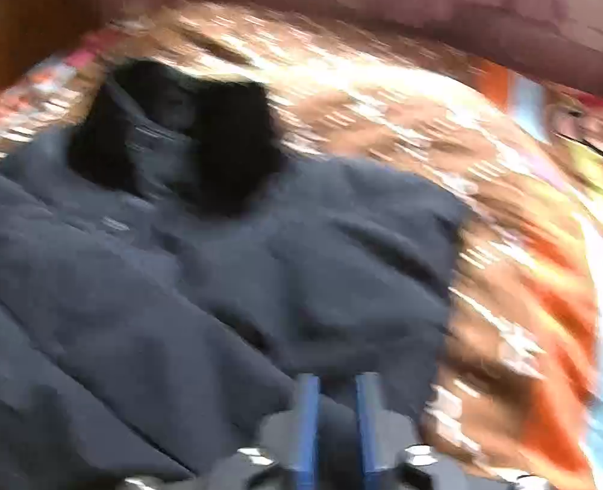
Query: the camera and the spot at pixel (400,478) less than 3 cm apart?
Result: No
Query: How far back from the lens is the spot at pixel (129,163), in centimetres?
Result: ~29.1 cm
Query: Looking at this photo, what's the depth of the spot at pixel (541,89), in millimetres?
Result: ~610 mm
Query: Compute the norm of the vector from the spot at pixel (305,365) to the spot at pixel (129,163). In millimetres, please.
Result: ~227 mm
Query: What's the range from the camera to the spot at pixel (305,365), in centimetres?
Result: ~18.8 cm
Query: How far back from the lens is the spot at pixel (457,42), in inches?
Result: ~31.0 in
